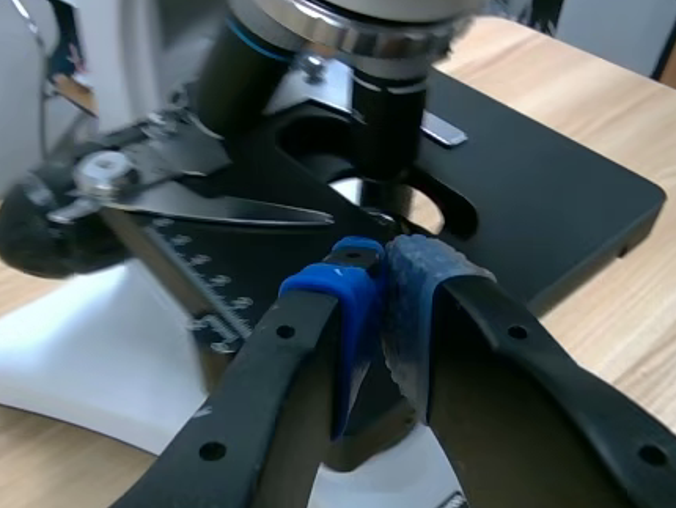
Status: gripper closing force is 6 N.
Operator: What is the depth value of the objective lens at [393, 126] in m? A rough figure will do. Leave out the unit.
Robot: 0.18
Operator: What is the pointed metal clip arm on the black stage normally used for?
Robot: Holding a slide in place
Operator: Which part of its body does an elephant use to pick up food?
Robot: Its trunk
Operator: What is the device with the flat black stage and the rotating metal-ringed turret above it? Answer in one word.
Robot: Microscope
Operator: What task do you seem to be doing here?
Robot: Working at a microscope stage
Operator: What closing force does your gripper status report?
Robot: The reported gripper closing force is 6 N.
